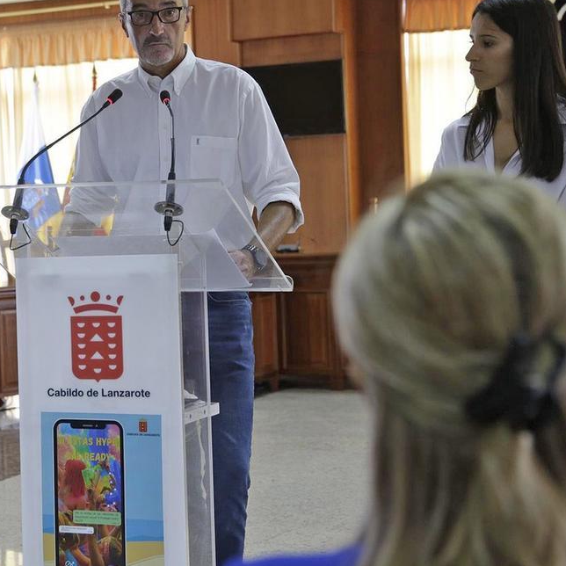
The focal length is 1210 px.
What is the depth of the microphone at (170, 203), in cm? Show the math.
Opposite edges: (159, 94), (171, 231)
True span across the view ≈ 28.2 cm
Span in the image = √((171 − 159)² + (231 − 94)²) = 138 px
Depth = focal length × true span / span in the image = 1210 × 28.2 / 138 = 247.3 cm
